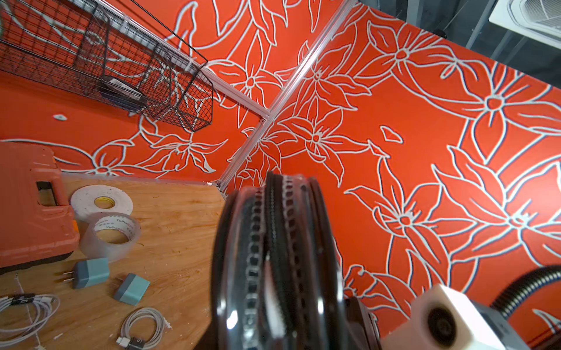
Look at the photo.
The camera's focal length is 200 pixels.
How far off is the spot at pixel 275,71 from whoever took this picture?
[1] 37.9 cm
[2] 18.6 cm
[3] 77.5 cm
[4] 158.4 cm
[3] 77.5 cm
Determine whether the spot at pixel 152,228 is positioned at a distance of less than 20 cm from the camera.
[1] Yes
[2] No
[2] No
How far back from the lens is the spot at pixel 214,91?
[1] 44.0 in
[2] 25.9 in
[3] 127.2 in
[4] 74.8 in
[2] 25.9 in
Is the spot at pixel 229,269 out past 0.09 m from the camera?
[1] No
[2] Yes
[1] No
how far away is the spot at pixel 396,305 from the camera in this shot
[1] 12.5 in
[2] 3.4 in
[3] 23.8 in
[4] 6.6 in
[3] 23.8 in
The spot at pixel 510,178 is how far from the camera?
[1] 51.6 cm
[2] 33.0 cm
[1] 51.6 cm
